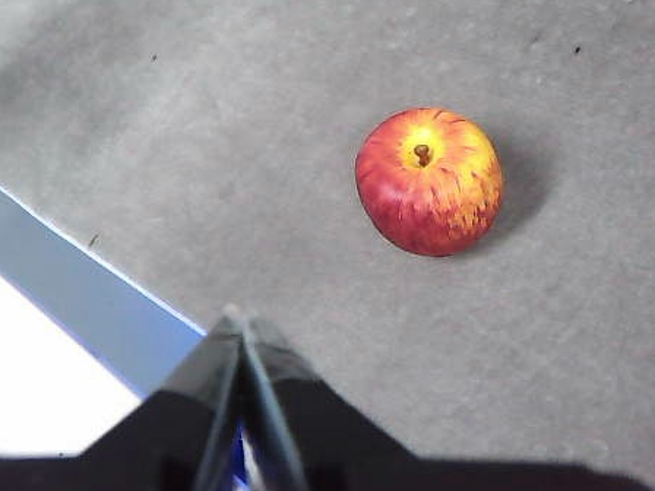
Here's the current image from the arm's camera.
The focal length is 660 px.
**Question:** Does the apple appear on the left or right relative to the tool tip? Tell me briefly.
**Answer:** My answer: right.

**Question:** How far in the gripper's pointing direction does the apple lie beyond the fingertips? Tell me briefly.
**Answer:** About 7.2 in.

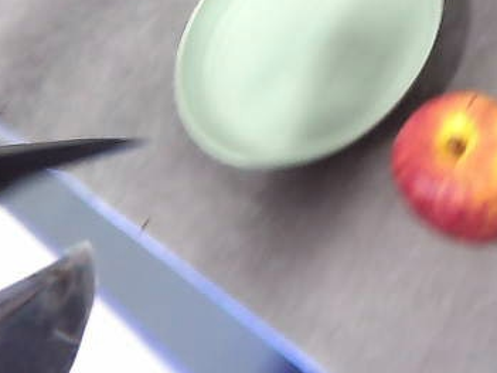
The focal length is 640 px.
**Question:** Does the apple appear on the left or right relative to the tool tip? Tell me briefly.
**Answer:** My answer: right.

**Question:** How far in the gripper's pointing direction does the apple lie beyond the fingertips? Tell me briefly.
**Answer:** About 6.5 in.

